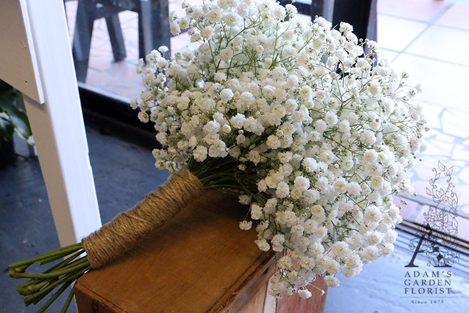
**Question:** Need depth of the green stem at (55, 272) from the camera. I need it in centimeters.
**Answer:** 62.2 centimeters

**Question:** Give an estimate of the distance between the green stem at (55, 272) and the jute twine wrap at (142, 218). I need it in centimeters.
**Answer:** 8.8 centimeters

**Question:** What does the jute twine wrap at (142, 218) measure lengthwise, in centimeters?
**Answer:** 11.8 centimeters

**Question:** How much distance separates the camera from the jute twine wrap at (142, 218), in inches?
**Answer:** 24.7 inches

